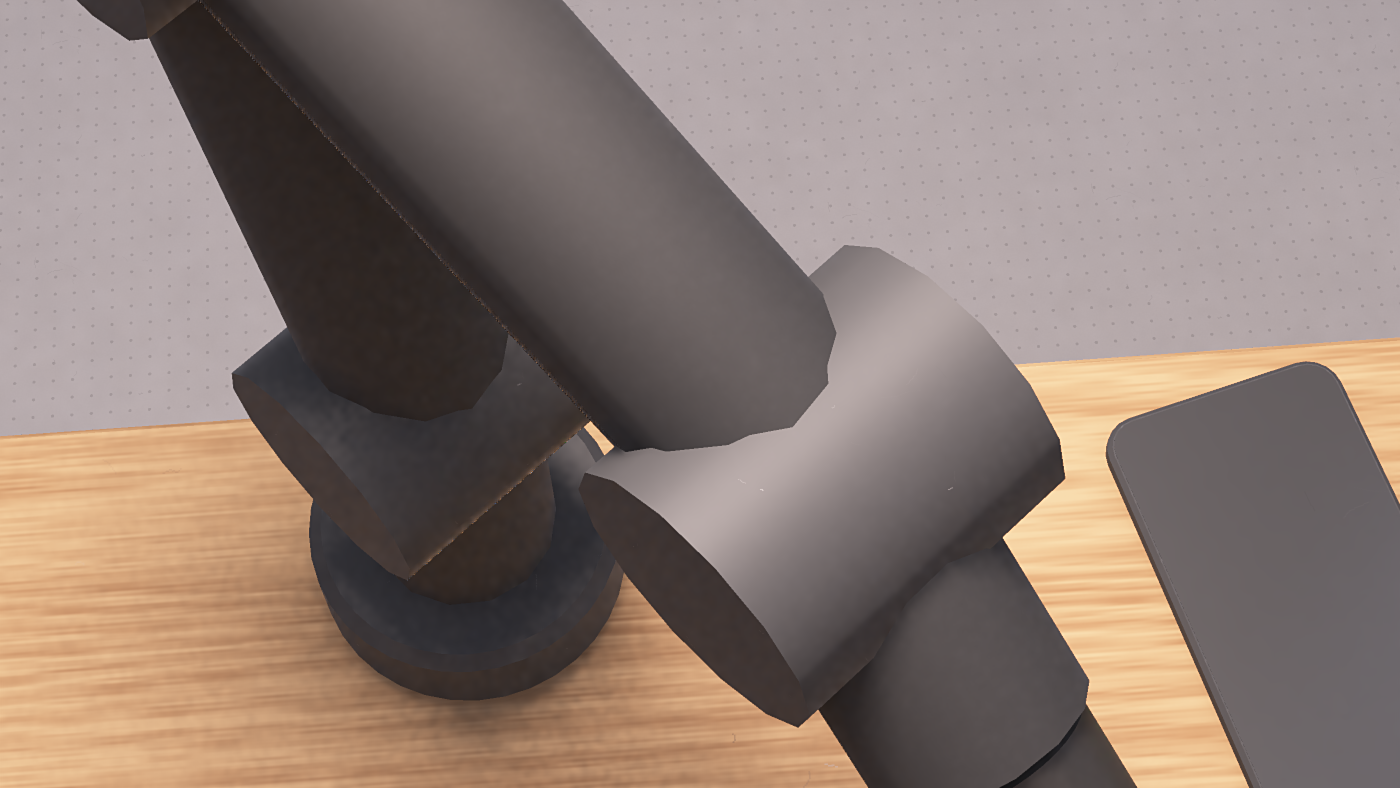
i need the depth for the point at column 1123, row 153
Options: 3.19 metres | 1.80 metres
1.80 metres
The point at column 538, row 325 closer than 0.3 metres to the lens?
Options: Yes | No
No
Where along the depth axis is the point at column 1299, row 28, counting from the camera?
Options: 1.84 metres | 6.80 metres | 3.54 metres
1.84 metres
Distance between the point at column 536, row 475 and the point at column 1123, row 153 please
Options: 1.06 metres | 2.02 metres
1.06 metres
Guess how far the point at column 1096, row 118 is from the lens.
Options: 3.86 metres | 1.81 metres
1.81 metres
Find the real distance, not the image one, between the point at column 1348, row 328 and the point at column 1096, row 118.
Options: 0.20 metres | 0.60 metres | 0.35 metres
0.20 metres
